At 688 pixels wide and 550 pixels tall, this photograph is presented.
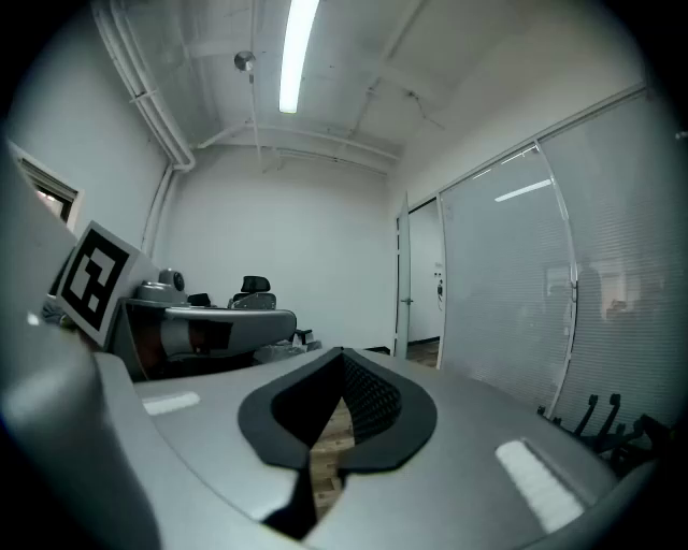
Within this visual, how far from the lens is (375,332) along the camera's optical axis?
8.028 feet

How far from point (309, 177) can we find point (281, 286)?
1.74m

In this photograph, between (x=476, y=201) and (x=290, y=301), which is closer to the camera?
(x=476, y=201)

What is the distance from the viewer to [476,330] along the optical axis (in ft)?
3.96

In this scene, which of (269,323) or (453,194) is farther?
(453,194)

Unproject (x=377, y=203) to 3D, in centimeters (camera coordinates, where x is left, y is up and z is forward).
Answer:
(-56.4, 120.5, 266.6)

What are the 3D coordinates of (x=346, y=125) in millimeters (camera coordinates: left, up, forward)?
(-19, 2134, 1865)

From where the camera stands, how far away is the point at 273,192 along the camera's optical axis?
2164 millimetres

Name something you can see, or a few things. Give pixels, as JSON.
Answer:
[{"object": "door", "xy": [401, 285]}]

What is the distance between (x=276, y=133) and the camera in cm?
184.4

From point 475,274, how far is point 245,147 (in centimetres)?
360.4

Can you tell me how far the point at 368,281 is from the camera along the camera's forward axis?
8.140ft

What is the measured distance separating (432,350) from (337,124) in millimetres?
3936

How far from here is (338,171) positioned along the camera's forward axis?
2504mm

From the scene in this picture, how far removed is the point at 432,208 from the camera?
183.4cm

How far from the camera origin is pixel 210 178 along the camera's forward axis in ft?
6.08

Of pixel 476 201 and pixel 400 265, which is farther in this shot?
pixel 400 265

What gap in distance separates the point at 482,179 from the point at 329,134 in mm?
2133
